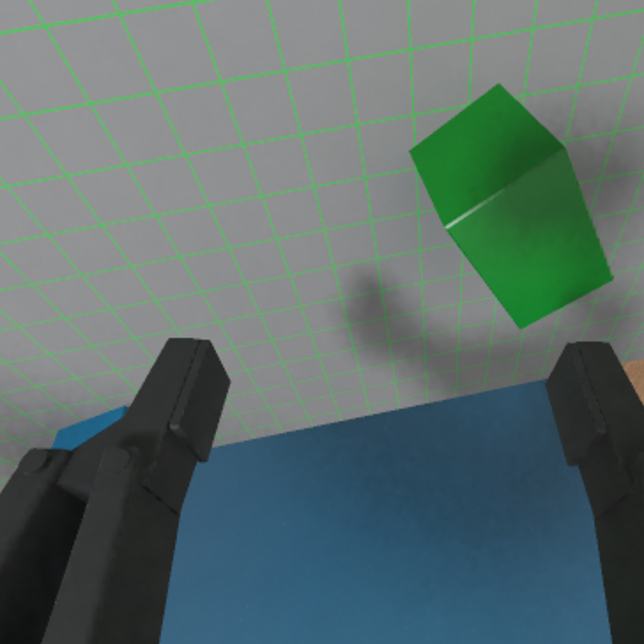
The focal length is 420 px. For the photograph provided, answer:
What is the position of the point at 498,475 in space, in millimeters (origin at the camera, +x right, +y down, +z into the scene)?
(257, 221, 569)

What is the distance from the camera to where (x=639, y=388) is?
1793 mm

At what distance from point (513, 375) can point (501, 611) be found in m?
0.36

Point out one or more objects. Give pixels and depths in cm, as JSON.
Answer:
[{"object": "block", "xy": [513, 206], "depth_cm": 12.0}]

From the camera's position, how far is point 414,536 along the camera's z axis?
546mm

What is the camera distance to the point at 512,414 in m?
0.62

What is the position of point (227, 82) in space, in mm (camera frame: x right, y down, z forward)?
(-29, -79, 146)

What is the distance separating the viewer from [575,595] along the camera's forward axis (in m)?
0.46

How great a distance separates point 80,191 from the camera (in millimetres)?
173

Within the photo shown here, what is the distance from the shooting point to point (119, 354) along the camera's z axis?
24.0 centimetres

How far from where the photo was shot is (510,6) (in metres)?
0.13

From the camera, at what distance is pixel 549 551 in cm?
49.2
